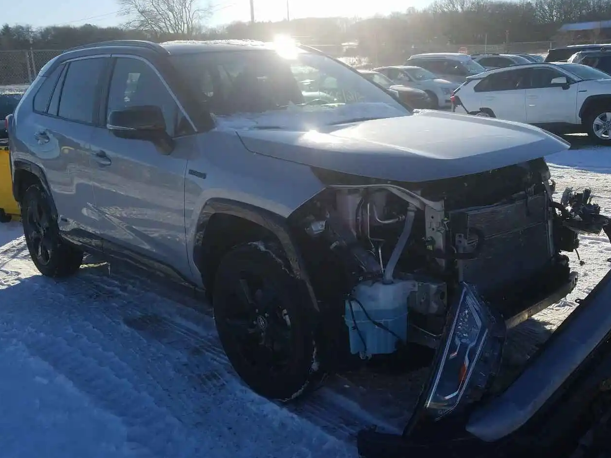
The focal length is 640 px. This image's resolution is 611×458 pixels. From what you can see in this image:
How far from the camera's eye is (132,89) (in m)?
4.33

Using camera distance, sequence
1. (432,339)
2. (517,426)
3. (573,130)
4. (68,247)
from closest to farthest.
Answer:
(517,426), (432,339), (68,247), (573,130)

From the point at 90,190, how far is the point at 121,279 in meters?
1.29

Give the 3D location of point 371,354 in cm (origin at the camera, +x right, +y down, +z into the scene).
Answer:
(31, 60, 301)

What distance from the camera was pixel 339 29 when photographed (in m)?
49.7

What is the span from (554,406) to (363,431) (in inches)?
31.1

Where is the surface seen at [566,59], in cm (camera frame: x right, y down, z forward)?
(721, -468, 1742)

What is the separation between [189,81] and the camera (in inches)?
158

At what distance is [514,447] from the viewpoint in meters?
2.43

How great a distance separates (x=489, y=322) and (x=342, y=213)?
35.9 inches

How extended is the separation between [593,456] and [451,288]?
35.7 inches

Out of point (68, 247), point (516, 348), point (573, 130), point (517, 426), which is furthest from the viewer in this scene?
point (573, 130)

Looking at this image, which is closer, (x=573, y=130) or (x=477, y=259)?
(x=477, y=259)

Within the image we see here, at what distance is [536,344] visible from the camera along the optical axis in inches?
153

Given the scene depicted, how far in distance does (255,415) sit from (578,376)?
5.46 feet

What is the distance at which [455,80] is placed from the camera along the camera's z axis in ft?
67.3

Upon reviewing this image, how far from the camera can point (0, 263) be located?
6452mm

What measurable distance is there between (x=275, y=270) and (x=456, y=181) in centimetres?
99

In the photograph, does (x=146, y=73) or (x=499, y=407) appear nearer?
(x=499, y=407)

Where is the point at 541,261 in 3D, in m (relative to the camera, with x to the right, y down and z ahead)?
(1.27, 0.18, 3.41)

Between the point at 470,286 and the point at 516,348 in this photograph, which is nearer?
the point at 470,286

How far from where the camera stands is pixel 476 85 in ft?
47.1

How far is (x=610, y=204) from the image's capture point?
7209mm
